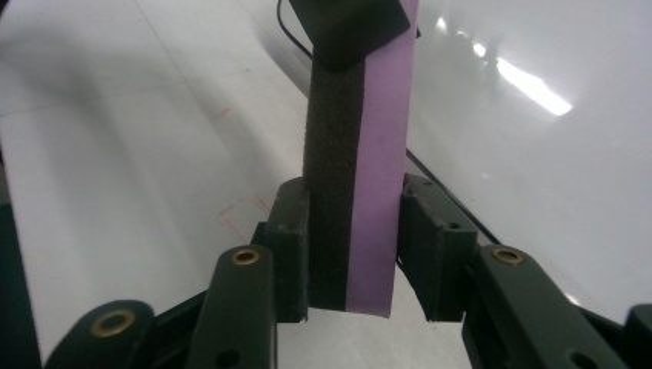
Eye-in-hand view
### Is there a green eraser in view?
no

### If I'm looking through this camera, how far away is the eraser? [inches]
3.7 in

